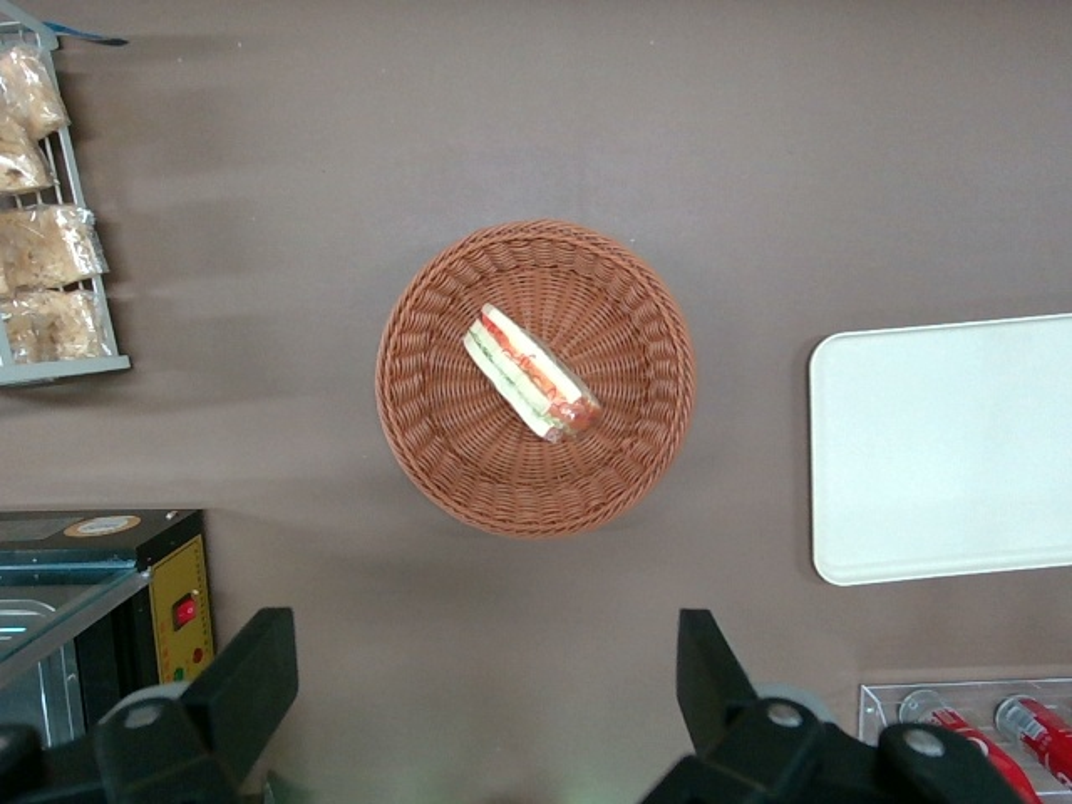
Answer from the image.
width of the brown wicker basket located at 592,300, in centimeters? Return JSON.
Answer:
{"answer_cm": 27.8}
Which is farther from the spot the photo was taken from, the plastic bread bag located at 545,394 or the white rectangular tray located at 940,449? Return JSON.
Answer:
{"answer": "white rectangular tray"}
